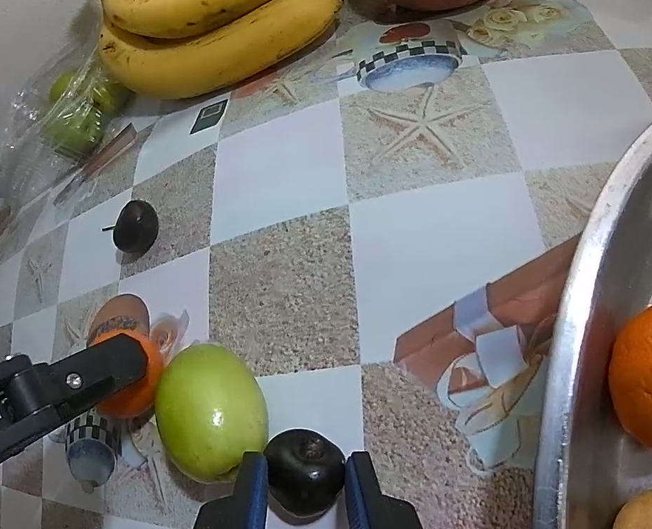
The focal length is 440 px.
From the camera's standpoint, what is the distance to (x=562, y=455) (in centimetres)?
7.5

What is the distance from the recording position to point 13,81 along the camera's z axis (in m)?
0.347

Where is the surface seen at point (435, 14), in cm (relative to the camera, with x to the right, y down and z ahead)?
(5.8, -13.4, 19.5)

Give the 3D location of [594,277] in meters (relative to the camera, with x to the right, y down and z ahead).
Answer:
(0.063, 0.000, 0.088)

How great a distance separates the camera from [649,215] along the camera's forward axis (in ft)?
0.311

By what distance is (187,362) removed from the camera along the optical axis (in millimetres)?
131

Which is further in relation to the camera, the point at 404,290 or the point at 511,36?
the point at 511,36

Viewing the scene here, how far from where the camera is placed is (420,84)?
0.569ft

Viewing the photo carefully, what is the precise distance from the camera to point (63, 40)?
12.72 inches

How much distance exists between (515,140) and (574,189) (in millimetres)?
29

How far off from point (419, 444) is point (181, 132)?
0.686ft

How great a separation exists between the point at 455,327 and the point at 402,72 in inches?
4.68

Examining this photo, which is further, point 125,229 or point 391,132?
point 125,229

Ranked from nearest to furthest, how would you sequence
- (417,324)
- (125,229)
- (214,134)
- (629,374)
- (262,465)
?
(629,374)
(262,465)
(417,324)
(125,229)
(214,134)

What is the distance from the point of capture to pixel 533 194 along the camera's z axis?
0.135m

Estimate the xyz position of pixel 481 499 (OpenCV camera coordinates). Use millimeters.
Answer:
(46, 65, 105)

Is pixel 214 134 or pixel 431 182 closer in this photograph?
pixel 431 182

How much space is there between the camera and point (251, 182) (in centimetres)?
19.0

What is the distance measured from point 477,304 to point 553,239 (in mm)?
34

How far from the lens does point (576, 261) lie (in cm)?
9.2

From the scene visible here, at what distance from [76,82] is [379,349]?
263 millimetres

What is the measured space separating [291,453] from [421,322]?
0.057 meters

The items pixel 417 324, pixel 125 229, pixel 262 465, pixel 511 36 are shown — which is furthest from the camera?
pixel 125 229
